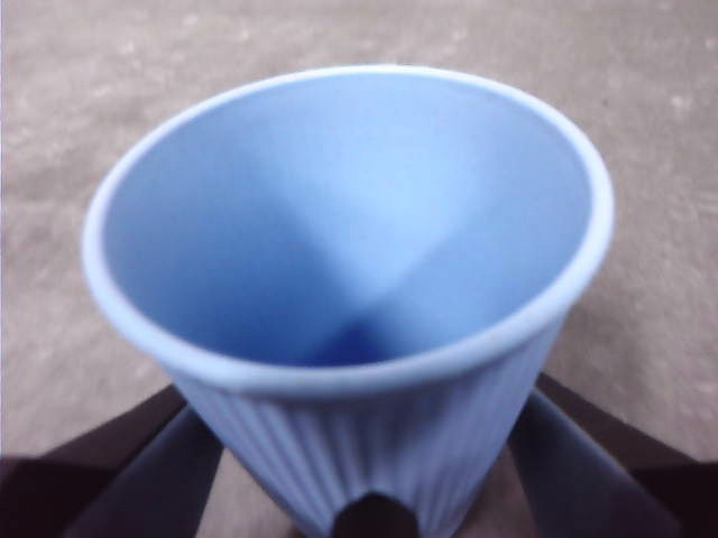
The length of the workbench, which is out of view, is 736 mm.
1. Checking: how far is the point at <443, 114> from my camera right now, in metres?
0.102 m.
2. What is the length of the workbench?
The length of the workbench is 736 mm.
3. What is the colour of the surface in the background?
The surface in the background is greyish brown.
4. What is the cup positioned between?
The cup is between the fingers of the gripper.
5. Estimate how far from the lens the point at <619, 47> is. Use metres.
0.340 m.
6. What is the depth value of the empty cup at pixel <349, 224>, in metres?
0.122 m.
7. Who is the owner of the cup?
It is not possible to tell from the photo who owns the cup.
